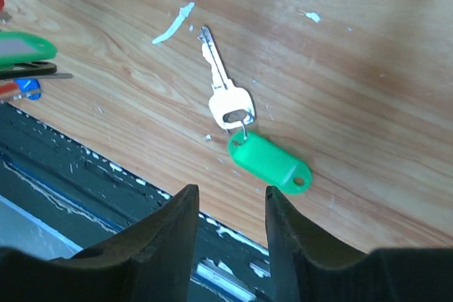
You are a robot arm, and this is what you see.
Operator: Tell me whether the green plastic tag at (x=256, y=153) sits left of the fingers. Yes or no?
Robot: No.
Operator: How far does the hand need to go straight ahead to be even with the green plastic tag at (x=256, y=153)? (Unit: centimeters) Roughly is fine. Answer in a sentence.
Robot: The axial distance from the jaws to the green plastic tag at (x=256, y=153) is 3 cm.
